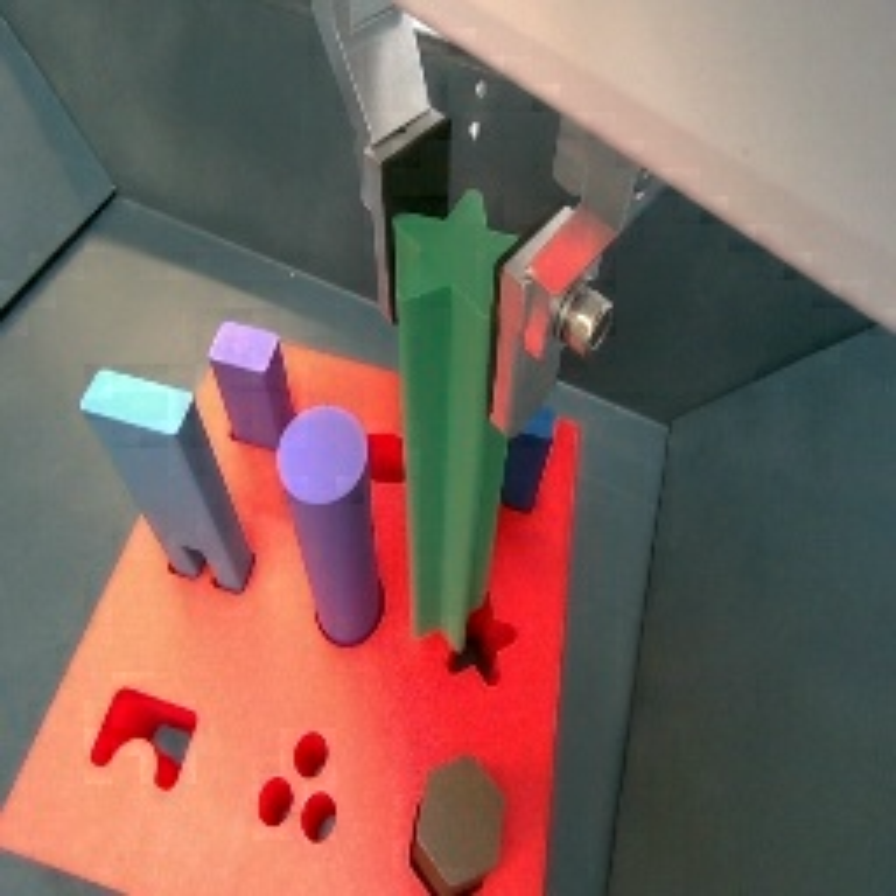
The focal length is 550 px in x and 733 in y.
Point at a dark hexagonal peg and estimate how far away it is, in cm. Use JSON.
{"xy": [456, 827], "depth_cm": 19.1}
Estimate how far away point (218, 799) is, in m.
0.237
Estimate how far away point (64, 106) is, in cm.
45.8
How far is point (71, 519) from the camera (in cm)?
34.6
